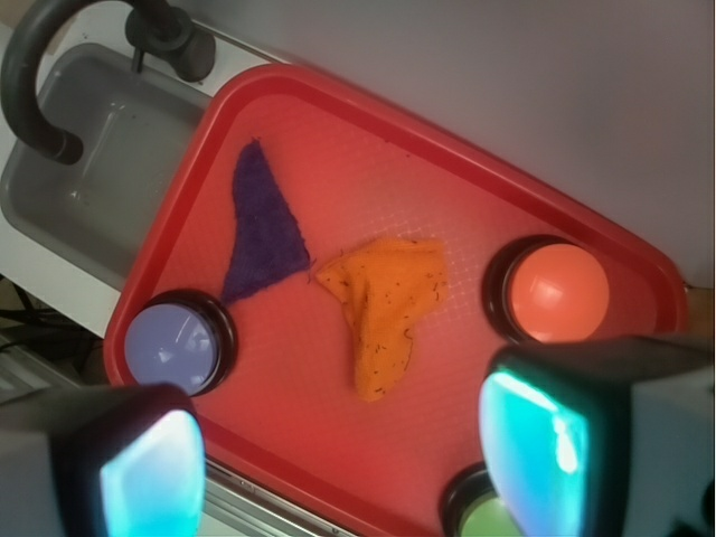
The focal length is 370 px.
Range to point (379,429) in millimetres? A rough figure will do. 295
Is it more than 200 mm from the camera to point (431,421)? yep
How far into the scene is point (176,105), counting from the camera in millimetres? A rough figure will do. 312
Does point (331,459) fall at a range of less than 740 mm from the camera? yep
